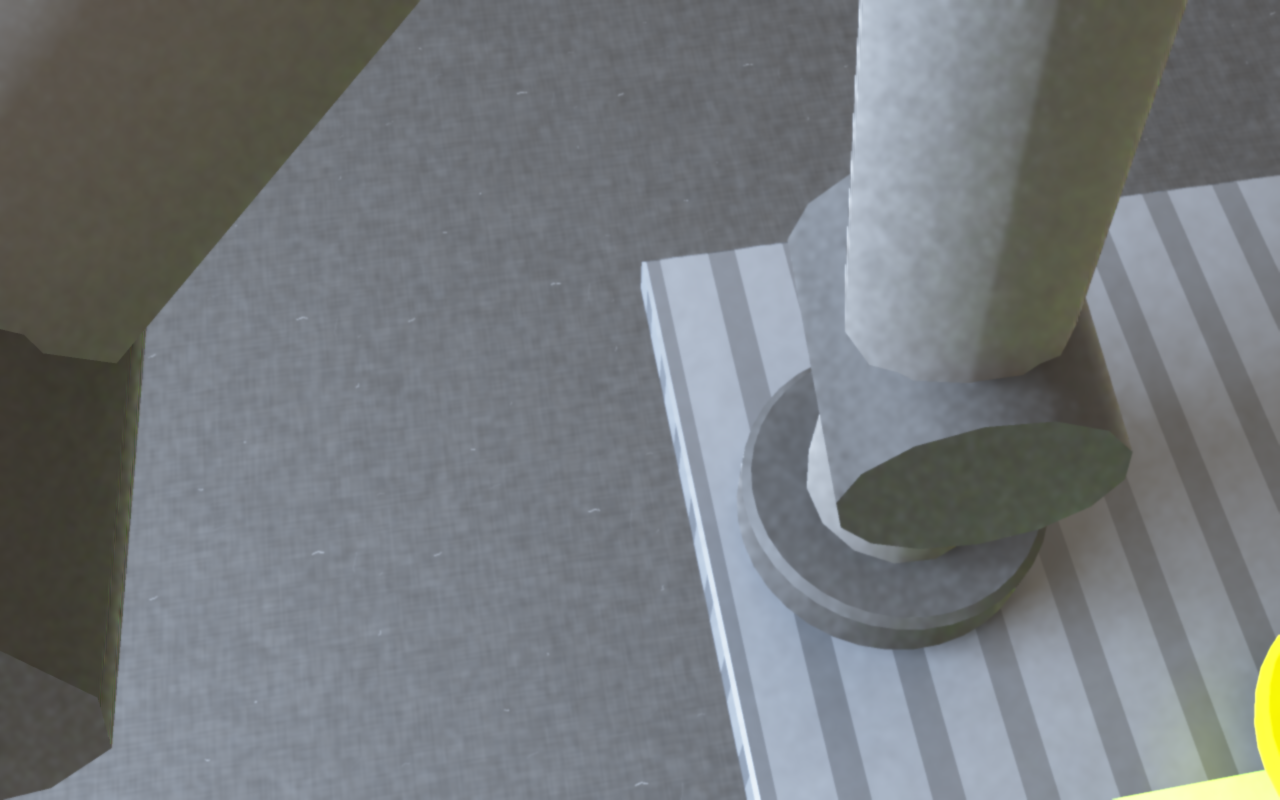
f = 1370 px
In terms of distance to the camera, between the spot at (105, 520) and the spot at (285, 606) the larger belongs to the spot at (285, 606).
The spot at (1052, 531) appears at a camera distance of 25 inches.
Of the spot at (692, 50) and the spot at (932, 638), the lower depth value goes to the spot at (932, 638).
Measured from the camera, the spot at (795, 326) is 27 inches away.
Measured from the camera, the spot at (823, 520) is 24 inches away.
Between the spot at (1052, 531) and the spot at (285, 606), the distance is 38 inches.
